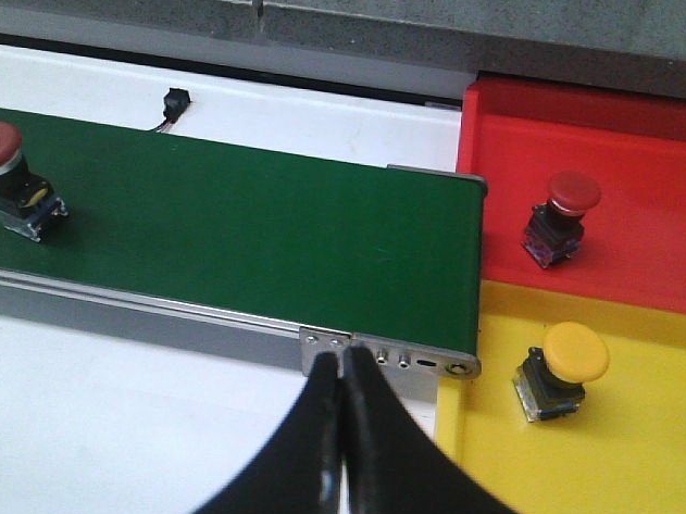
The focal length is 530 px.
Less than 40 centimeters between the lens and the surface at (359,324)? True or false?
True.
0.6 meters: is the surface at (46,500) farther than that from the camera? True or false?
False.
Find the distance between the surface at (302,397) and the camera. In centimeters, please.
9.2 centimeters.
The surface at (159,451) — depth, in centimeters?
35.5 centimeters.
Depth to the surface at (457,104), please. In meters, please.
0.572 meters.
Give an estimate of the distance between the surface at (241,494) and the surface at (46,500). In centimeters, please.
34.2 centimeters.
